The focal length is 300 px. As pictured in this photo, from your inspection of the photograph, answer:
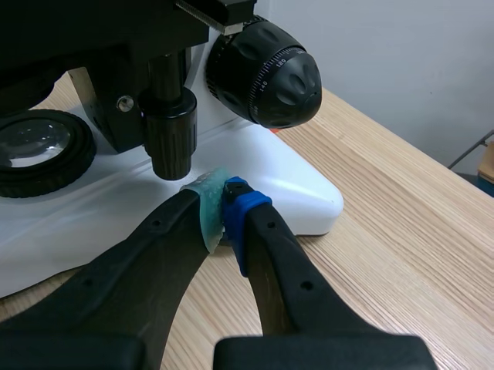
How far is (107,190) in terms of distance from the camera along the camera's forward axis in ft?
0.597

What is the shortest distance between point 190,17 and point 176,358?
7.45 inches

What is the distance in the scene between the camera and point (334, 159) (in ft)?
1.078

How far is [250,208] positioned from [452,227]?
26.5 centimetres

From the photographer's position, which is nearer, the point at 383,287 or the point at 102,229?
the point at 102,229

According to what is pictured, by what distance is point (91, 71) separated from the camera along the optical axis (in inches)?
5.79

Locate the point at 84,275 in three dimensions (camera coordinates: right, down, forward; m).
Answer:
(-0.038, 0.021, 0.068)

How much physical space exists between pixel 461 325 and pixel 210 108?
9.61 inches

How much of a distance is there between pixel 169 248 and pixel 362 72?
109.0 cm

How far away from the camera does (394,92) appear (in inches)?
41.02

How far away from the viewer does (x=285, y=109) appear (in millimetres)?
164

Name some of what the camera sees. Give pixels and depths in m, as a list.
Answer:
- stage knob [171,142]: 0.146 m

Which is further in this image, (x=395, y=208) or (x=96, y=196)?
(x=395, y=208)

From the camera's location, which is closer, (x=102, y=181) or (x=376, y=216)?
(x=102, y=181)

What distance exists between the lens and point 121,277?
0.224 ft

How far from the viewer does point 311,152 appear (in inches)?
13.08

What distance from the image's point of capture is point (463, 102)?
1.000 metres

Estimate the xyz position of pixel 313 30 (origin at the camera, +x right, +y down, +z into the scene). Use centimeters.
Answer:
(19.9, -49.4, 96.7)
